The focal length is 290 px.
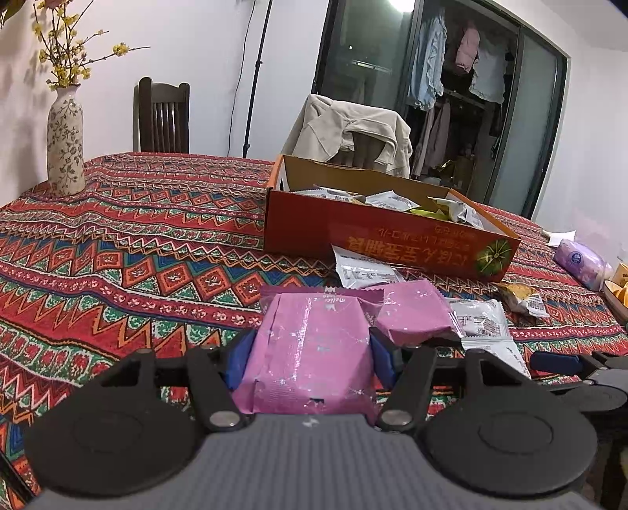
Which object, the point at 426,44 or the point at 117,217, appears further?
the point at 426,44

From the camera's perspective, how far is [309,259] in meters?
0.310

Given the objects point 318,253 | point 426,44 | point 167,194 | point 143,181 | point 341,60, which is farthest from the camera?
point 426,44

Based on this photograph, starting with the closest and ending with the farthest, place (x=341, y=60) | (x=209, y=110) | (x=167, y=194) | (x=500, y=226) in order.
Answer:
1. (x=500, y=226)
2. (x=167, y=194)
3. (x=209, y=110)
4. (x=341, y=60)

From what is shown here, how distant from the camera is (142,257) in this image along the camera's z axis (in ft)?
0.839

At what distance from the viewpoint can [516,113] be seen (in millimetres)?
1847

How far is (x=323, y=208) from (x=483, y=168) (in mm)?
3895

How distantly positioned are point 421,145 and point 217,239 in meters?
3.229

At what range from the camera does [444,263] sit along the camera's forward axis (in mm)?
323

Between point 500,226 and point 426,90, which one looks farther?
point 426,90

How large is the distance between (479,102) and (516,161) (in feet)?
4.488

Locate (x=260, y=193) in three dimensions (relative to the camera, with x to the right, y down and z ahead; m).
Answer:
(-0.086, -0.114, 0.485)

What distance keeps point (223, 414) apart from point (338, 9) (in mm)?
2283

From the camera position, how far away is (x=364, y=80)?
1.830 m

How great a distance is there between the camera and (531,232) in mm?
683

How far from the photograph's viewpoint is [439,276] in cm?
32.9

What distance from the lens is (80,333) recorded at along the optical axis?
0.486ft

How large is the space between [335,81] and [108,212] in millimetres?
1949

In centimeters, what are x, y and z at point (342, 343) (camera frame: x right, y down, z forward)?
(1.4, 3.7, 12.7)

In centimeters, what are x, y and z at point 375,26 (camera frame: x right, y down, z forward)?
(46.3, -170.9, 159.2)

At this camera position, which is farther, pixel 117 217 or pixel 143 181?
pixel 143 181

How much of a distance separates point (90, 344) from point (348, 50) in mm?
2232

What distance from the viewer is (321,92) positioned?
1.793m
